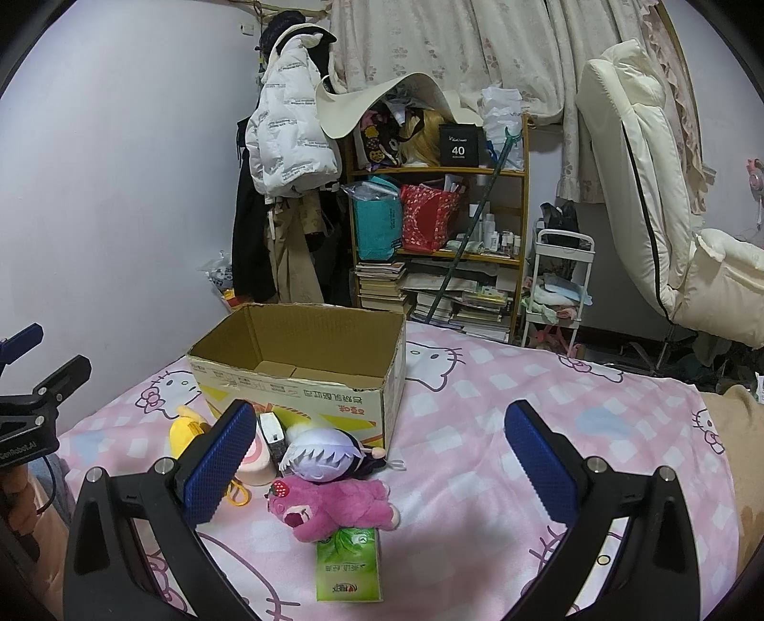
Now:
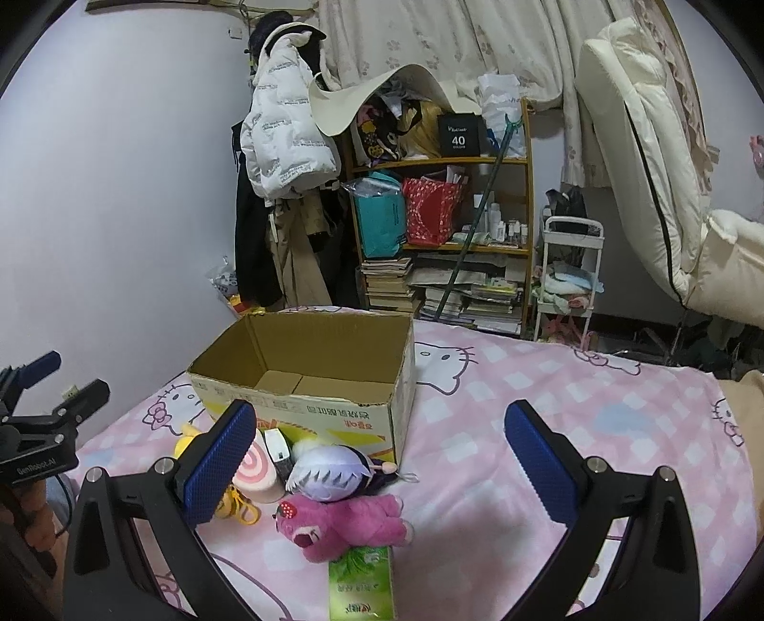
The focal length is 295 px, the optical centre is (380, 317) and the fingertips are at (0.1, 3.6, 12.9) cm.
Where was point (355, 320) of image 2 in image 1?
[350, 314]
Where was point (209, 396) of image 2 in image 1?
[207, 379]
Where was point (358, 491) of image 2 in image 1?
[349, 473]
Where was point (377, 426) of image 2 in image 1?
[369, 411]
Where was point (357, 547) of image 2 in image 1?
[345, 527]
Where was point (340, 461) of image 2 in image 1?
[333, 442]
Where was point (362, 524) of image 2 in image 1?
[351, 505]
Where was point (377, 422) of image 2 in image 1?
[370, 408]
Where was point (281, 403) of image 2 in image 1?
[278, 386]
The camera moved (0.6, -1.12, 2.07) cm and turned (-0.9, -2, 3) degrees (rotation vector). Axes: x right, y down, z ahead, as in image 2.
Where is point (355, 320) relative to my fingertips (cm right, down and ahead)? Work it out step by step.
Match in image 1: (350, 314)
Lens distortion: small
With the camera's turn undone = (350, 314) rotated by (0.9, 2, -3) degrees = (360, 311)
Parallax in y = 311 - 320 = -9 px, too small to triangulate
Depth: about 36.4 cm
Right of the camera = (x - centre x) * depth / focal length = (355 - 380) * 36.4 / 295 = -3.1 cm
Down from the camera = (y - centre y) * depth / focal length = (320 - 317) * 36.4 / 295 = 0.4 cm
From the fingertips = (right, down, depth) - fingertips = (-3.1, 0.4, 36.4) - (0.1, 3.6, 12.9) = (-3.2, -3.2, 23.5) cm
Would closing now pinch that exact spot? no
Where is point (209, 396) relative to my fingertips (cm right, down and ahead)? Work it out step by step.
Match in image 1: (207, 379)
Lens distortion: too large to triangulate
Depth: about 29.0 cm
Right of the camera: about -19.7 cm
Down from the camera: about 9.2 cm
From the fingertips = (right, down, depth) - fingertips = (-19.7, 9.2, 29.0) - (0.1, 3.6, 12.9) = (-19.8, 5.6, 16.1) cm
Would closing now pinch that exact spot? no
